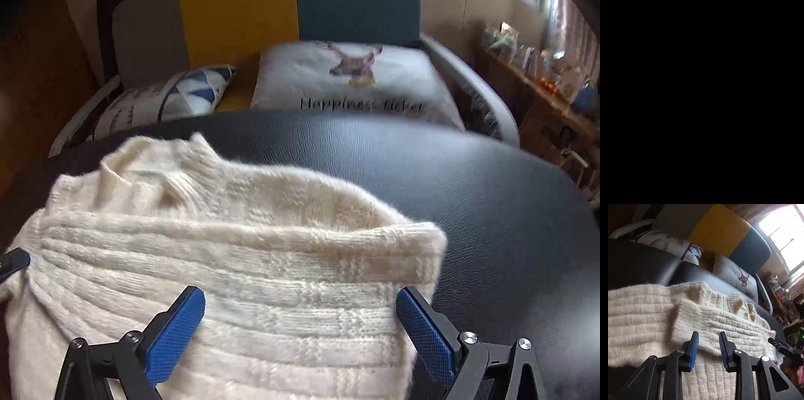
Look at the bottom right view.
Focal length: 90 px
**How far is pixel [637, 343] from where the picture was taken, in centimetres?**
9.3cm

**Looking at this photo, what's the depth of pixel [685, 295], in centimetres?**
18.1cm

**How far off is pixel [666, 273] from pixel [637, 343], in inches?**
7.0in

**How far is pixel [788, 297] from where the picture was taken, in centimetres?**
111.1cm

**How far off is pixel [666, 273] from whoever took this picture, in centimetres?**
21.4cm

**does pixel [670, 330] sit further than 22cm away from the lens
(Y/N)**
N

